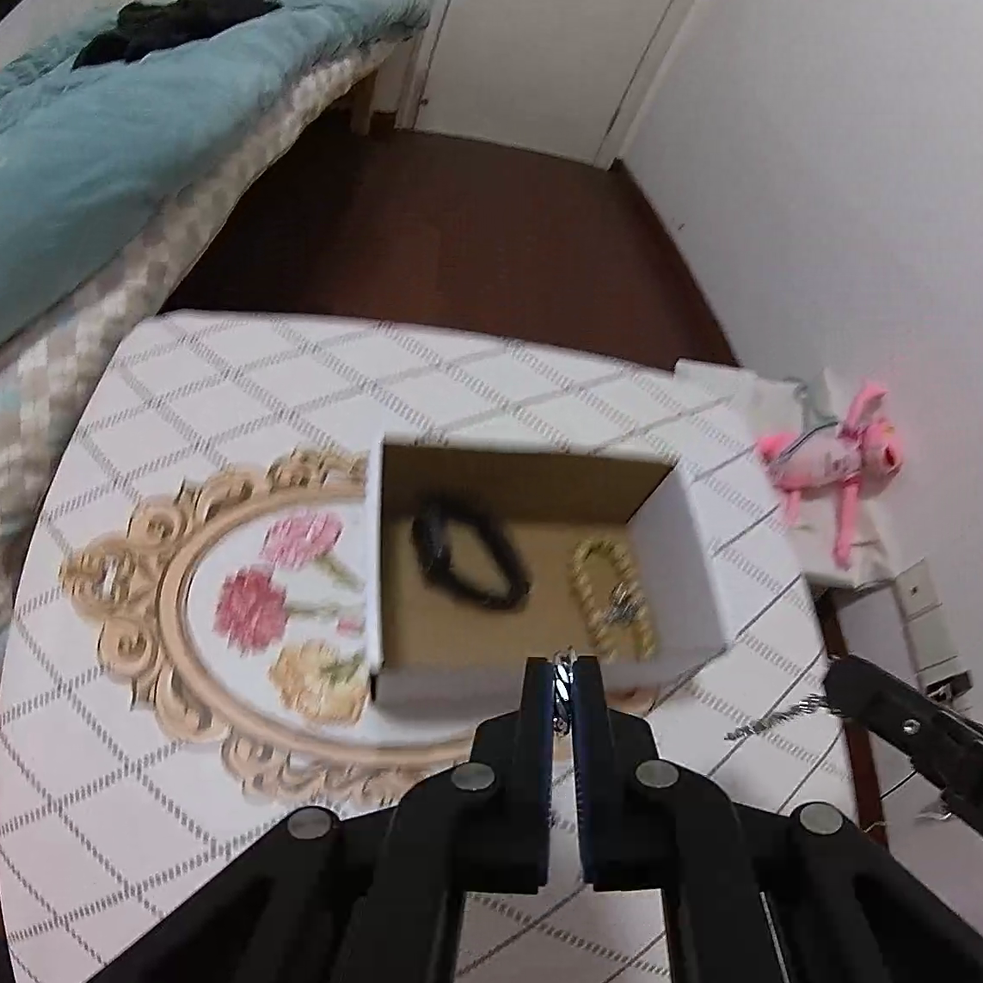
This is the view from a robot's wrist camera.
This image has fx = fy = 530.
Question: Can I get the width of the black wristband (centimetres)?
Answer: 7.4 cm.

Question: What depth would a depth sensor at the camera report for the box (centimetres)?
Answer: 31.3 cm.

